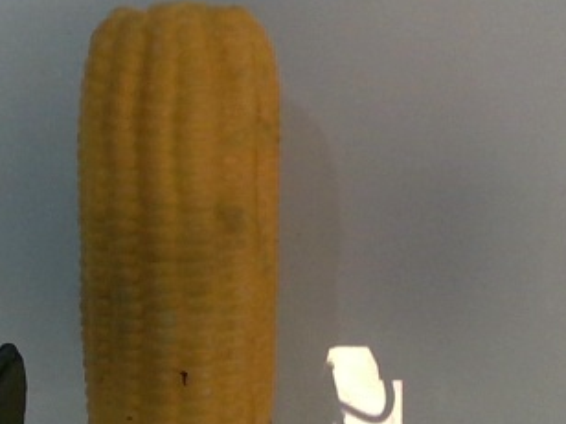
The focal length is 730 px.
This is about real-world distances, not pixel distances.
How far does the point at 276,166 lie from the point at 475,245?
0.226ft

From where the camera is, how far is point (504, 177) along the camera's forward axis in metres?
0.194

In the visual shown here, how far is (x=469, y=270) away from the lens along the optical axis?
19.5 cm

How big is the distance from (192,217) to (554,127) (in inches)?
4.21

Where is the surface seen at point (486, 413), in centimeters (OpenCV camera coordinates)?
(5.4, 5.4, 19.7)

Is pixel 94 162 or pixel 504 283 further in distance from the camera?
pixel 504 283

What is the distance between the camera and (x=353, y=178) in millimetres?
192

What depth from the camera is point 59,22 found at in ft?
0.612

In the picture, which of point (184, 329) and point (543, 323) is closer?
point (184, 329)

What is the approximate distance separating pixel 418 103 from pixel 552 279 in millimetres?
59

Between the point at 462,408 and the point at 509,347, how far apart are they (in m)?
0.021

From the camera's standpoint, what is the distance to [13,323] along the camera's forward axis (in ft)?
0.634

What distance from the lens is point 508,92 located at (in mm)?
193

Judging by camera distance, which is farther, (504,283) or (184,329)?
(504,283)

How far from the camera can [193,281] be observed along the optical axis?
14.0 cm

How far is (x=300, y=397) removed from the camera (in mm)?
194

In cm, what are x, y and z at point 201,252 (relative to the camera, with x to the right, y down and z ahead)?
(-1.6, 0.8, 14.0)

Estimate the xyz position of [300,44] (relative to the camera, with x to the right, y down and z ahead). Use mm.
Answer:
(4, -43, 189)

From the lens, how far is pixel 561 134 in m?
0.194

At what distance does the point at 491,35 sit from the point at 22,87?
123 mm

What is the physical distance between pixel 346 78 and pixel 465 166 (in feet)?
0.128
